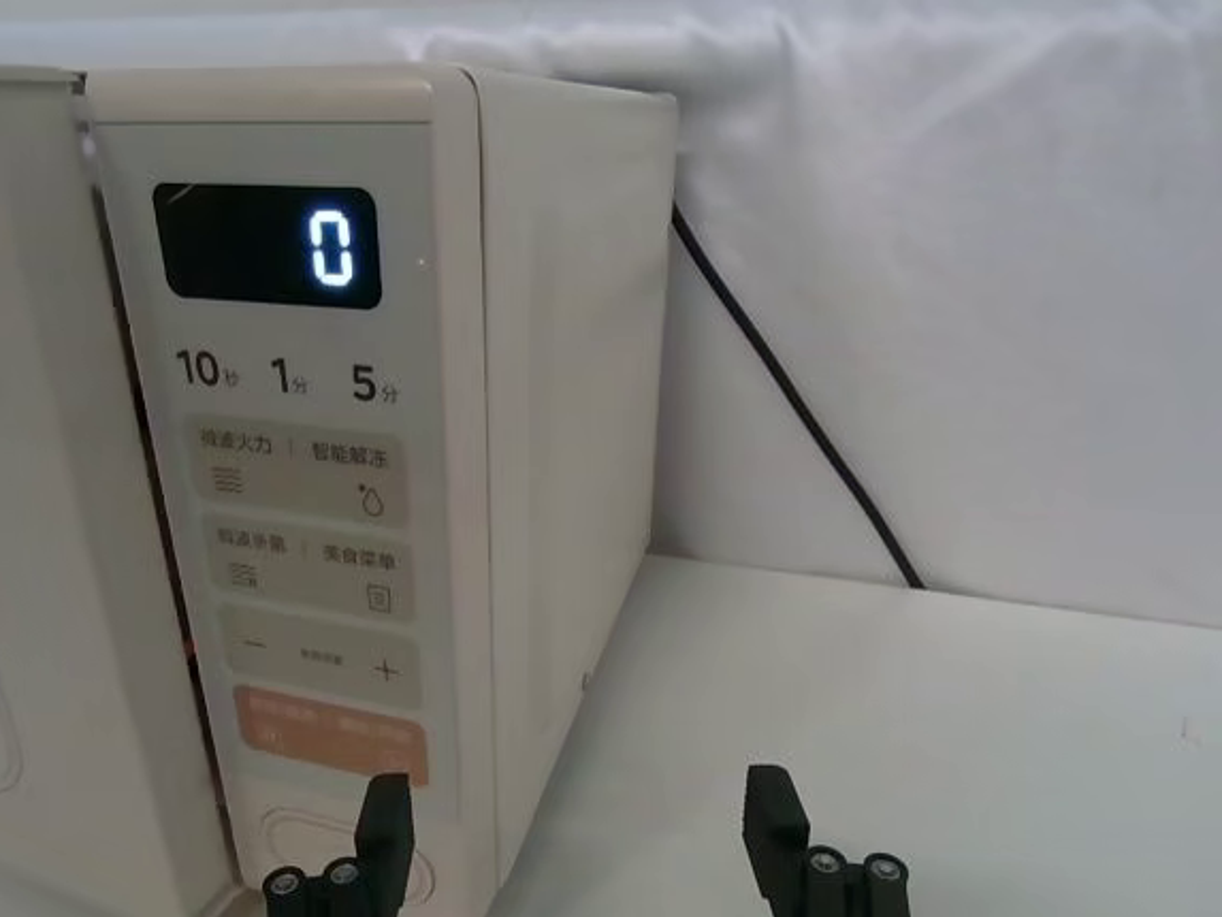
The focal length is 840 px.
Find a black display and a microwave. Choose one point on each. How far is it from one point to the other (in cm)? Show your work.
Black display: at (237, 244), depth ~ 17.8 cm
Microwave: at (256, 372), depth ~ 19.0 cm
Difference in the image plane ~ 2.5 cm
Depth difference = 19.0 - 17.8 = 1.2 cm
Straight-line distance = sqrt(difference in the image plane**2 + depth difference**2) = sqrt(2.5**2 + 1.2**2) = 2.8 cm
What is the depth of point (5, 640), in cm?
23.0
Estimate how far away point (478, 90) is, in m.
0.166
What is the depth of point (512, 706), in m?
0.253
